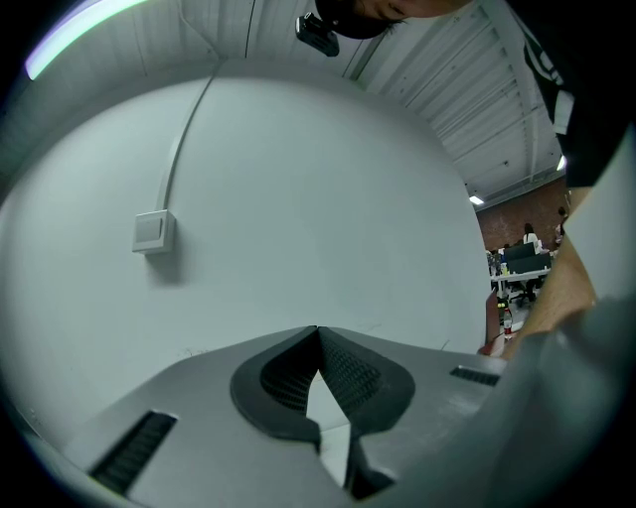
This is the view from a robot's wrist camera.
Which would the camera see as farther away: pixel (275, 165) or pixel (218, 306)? pixel (275, 165)
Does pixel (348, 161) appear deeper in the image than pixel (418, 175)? no
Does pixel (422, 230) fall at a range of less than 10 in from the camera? no
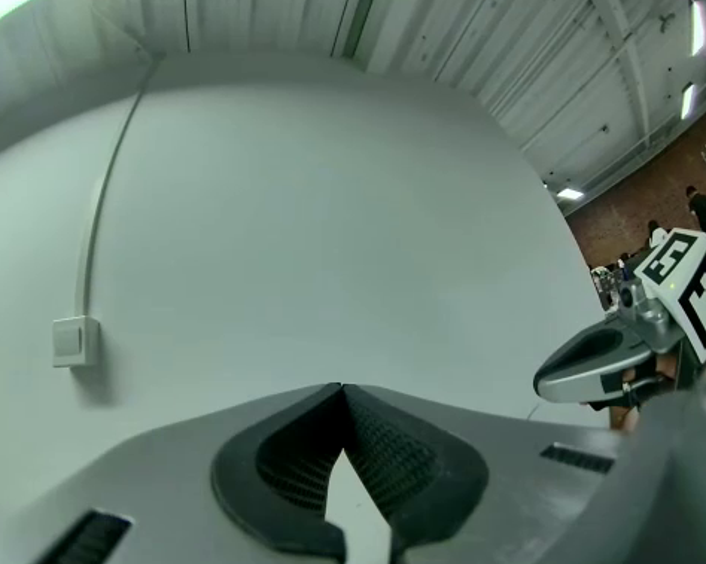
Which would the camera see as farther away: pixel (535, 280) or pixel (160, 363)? pixel (535, 280)
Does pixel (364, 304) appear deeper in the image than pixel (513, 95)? no
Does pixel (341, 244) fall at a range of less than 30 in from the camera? yes
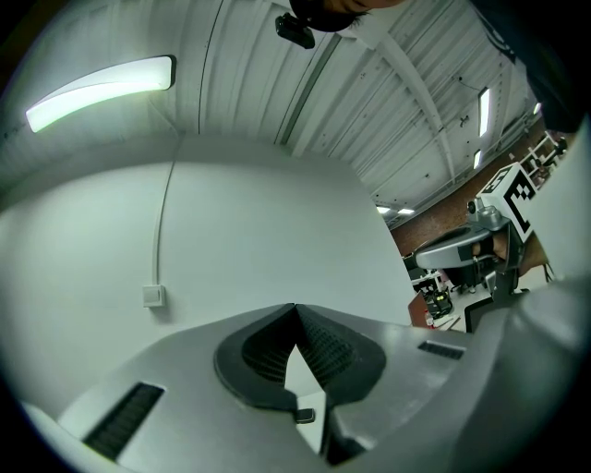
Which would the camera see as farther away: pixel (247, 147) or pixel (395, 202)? pixel (395, 202)
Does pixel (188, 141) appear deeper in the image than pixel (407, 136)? no
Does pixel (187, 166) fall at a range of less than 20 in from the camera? no
